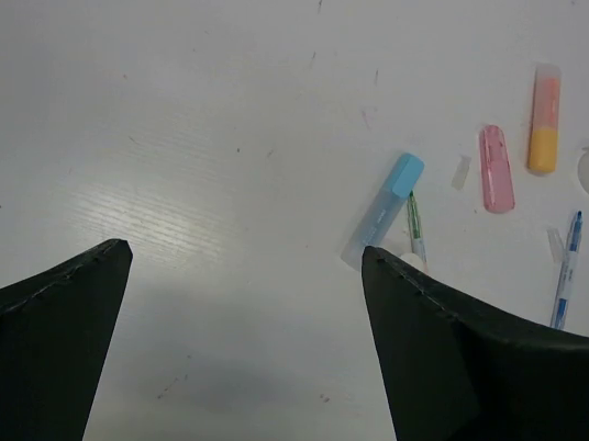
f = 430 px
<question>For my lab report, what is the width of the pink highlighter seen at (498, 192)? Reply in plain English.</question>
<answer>The width of the pink highlighter seen at (498, 192) is 2.5 centimeters.</answer>
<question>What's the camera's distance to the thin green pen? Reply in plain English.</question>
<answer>The estimated depth of the thin green pen from the camera is 39.4 centimeters.</answer>
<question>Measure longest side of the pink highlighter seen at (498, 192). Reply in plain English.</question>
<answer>Tip to tip, the pink highlighter seen at (498, 192) measures about 8.6 centimeters.</answer>
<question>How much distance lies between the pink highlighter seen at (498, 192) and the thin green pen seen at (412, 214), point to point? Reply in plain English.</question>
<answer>Taking depth into account, the pink highlighter seen at (498, 192) and the thin green pen seen at (412, 214) are 8.8 centimeters apart.</answer>
